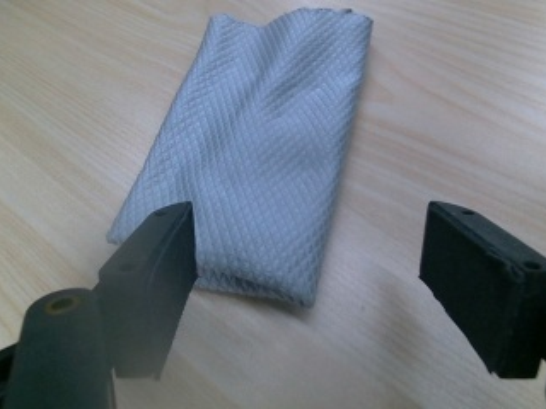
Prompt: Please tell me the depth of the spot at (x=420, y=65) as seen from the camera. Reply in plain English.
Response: 0.171 m from the camera.

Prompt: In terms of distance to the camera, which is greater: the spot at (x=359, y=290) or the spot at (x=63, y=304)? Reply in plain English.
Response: The spot at (x=359, y=290) is farther.

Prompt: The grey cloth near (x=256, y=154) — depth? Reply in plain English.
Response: Looks like 0.138 m.

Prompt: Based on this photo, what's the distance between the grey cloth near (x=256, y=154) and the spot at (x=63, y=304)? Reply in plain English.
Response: 0.089 m or so.

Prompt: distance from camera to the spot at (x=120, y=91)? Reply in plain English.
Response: It's 0.173 m away.

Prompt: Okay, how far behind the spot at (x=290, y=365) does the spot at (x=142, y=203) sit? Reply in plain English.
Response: Roughly 0.023 m.

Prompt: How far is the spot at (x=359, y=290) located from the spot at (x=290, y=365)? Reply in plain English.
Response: Best guess: 0.032 m.

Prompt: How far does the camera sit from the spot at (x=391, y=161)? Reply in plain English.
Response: I'd estimate 0.146 m.

